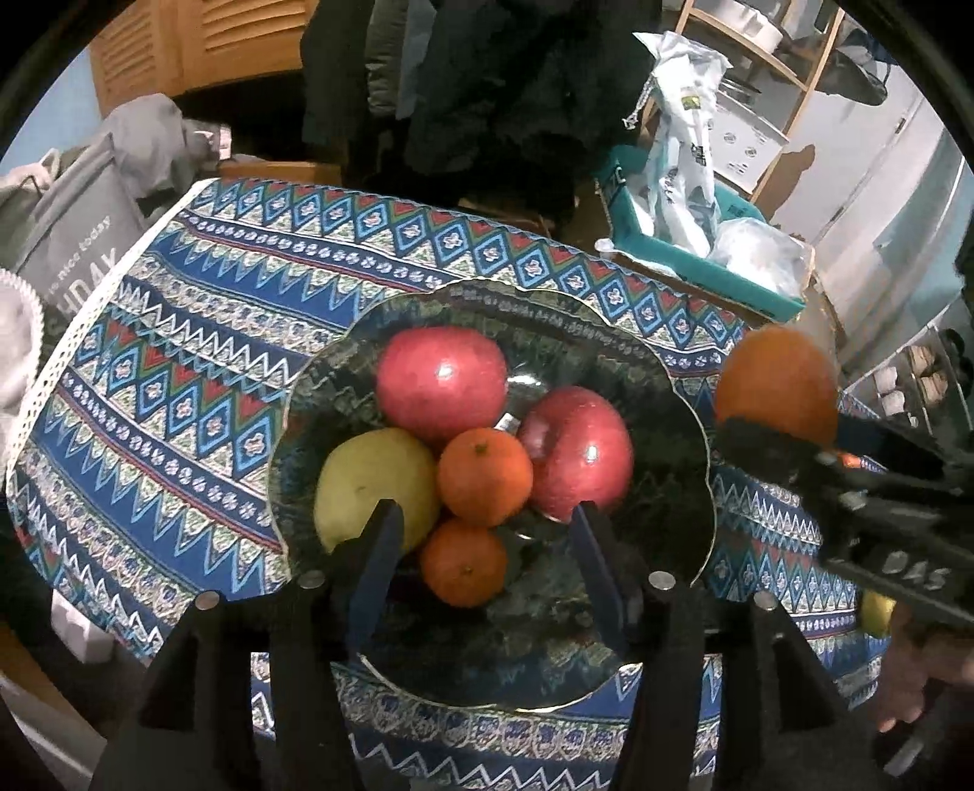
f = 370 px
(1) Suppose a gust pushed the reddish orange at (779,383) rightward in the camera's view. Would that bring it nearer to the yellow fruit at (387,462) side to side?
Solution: no
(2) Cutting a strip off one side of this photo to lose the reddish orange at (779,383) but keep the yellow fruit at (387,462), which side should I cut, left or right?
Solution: right
